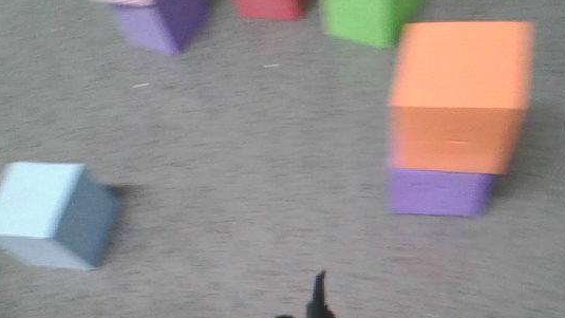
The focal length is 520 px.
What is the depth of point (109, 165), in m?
0.453
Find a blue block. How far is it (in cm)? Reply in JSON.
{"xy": [49, 216], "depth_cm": 36.1}
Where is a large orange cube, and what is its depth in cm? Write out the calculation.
Pixel: (462, 80)
Endpoints: (454, 171), (463, 23)
Size in pixels = sqrt((463 - 454)**2 + (171 - 23)**2) = 148 px
Physical size ~ 8.3 cm
Distance from the camera = focal length * physical size / size in pixels = 520 * 8.3 / 148 = 29.2 cm
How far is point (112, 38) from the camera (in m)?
0.532
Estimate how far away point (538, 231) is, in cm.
35.2
